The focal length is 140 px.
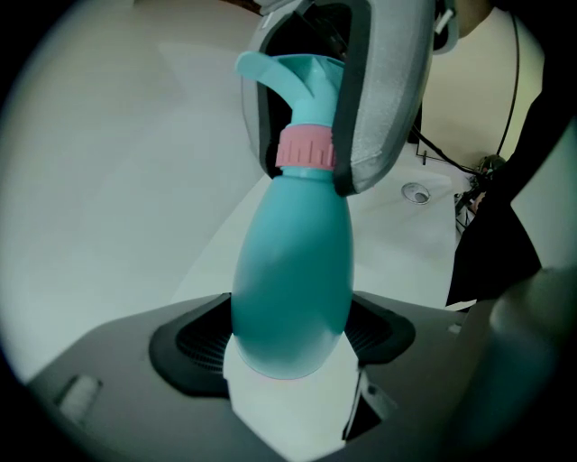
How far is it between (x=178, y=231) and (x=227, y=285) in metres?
0.883

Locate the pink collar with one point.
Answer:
[306,149]

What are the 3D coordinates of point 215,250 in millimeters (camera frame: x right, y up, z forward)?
(-228, -69, 397)

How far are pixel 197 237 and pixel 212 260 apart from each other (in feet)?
2.619

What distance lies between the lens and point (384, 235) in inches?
8.66

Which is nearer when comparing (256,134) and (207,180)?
(256,134)

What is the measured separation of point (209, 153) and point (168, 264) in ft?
3.019

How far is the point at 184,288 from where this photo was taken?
366mm

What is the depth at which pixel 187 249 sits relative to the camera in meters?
0.956

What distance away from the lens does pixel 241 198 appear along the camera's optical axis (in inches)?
46.14

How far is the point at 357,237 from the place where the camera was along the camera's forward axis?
0.240m

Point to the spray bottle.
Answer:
(293, 266)

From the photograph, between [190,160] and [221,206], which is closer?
[190,160]

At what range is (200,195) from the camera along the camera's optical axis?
2.998 feet

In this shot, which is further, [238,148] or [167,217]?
[238,148]

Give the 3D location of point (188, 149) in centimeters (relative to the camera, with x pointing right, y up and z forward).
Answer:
(-68.8, 55.1, 74.0)

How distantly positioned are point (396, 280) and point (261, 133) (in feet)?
0.846

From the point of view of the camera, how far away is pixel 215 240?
1.400 feet

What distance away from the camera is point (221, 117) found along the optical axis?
810 millimetres
